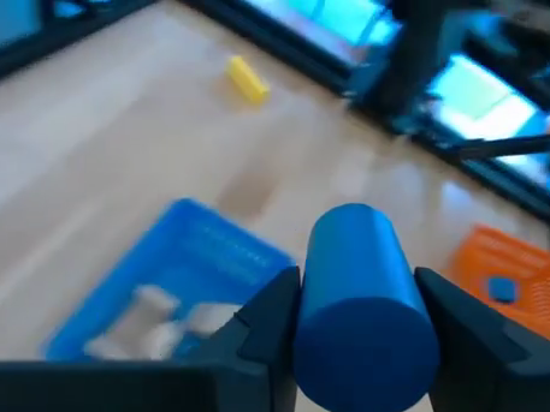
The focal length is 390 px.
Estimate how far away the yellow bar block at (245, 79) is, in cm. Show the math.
Physical size ≈ 7.7 cm
Opposite edges: (229, 61), (264, 101)
Size in the image = √((264 − 229)² + (101 − 61)²) = 53 px
Distance = focal length × physical size ÷ size in the image = 390 × 7.7 ÷ 53 = 56.7 cm
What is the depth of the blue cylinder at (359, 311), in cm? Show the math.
Physical size ≈ 2.4 cm
Opposite edges: (300, 311), (426, 311)
Size in the image = 426 − 300 = 126 px
Distance = focal length × physical size ÷ size in the image = 390 × 2.4 ÷ 126 = 7.4 cm
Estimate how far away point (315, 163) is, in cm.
52.1
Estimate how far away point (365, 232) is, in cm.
10.2
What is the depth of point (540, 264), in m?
0.549
